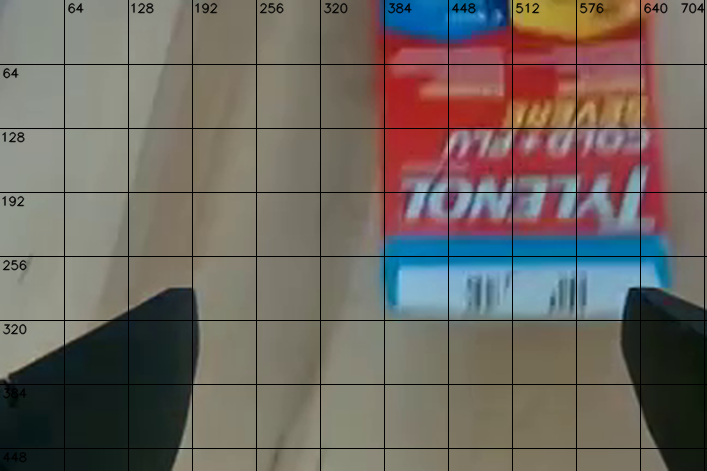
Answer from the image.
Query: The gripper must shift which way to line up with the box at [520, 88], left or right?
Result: From what I can see, right.
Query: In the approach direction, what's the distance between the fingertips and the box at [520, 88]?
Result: 0.084 meters along the approach axis.
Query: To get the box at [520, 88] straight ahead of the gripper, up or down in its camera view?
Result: Camera frame says up.
